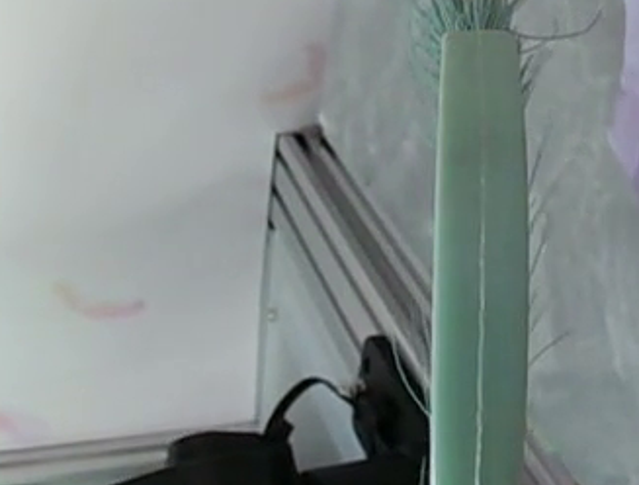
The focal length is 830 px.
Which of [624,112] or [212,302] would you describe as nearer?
[624,112]

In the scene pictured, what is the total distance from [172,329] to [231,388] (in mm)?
86

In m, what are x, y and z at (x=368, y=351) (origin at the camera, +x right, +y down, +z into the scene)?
(0.025, 0.057, 0.433)

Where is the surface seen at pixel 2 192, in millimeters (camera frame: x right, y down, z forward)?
(-230, -37, 559)

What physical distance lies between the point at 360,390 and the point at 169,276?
0.248 metres

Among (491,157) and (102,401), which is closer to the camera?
(491,157)

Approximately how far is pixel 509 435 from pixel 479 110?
34mm

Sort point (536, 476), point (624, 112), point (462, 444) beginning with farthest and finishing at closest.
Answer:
point (536, 476)
point (624, 112)
point (462, 444)

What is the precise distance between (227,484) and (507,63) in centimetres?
25.1

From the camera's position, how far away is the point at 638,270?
0.239m

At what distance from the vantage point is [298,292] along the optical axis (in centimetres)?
57.3

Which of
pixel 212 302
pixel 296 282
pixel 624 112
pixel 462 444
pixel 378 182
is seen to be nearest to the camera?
pixel 462 444

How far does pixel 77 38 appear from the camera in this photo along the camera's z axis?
0.519 meters

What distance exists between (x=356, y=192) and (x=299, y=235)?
0.107 metres

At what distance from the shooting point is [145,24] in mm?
529

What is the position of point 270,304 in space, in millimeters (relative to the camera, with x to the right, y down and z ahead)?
(-39, 48, 652)

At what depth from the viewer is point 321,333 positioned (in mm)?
535

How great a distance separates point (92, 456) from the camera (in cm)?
68.5

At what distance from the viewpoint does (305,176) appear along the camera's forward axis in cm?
54.2

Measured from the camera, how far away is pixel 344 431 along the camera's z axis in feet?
1.581

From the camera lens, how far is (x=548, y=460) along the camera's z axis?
295mm

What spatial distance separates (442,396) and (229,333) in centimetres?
61.4

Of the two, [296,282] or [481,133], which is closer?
[481,133]
